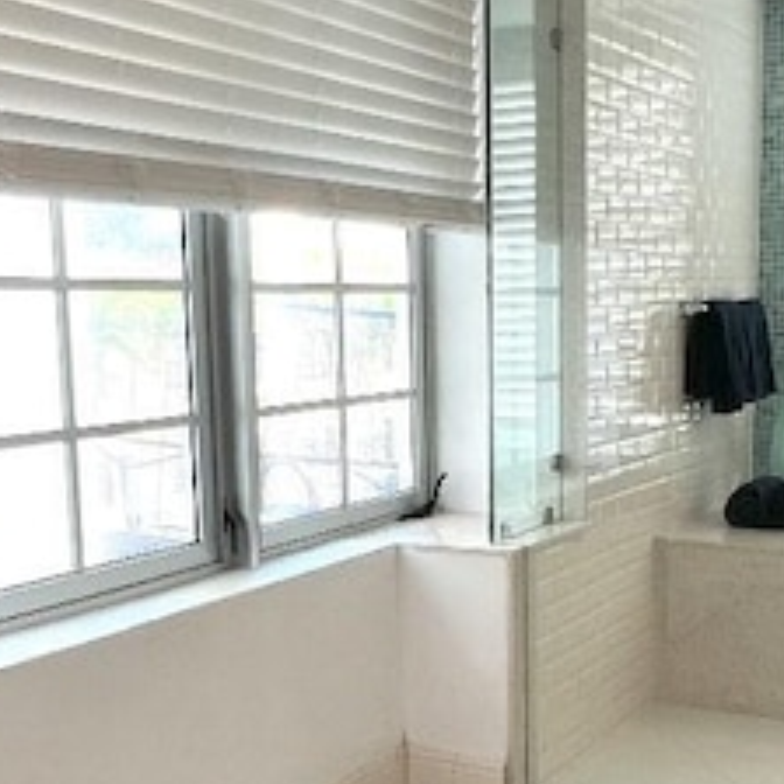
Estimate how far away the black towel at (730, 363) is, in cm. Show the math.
Opposite edges: (730, 298), (730, 414)
Real size: about 29.7 cm
Size in pixels = 414 - 298 = 116 px
Focal length: about 1340 px
Distance = focal length * real size / size in pixels = 1340 * 29.7 / 116 = 343.1 cm
